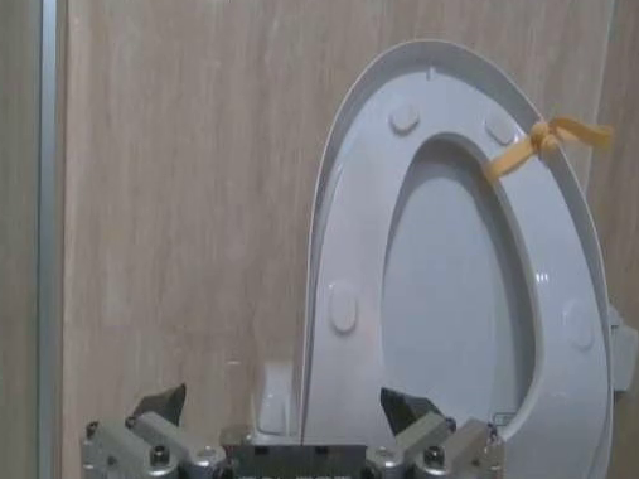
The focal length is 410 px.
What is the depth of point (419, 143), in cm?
49.4
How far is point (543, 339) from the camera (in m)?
0.47
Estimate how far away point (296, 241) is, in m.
0.78
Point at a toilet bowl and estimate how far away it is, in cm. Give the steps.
Pixel: (456, 286)
Opposite edges: (308, 283), (607, 320)
Apparent size = sqrt((607 - 308)**2 + (320 - 283)**2) = 301 px
True size ~ 35.9 cm
Distance = focal length * true size / apparent size = 410 * 35.9 / 301 = 48.9 cm
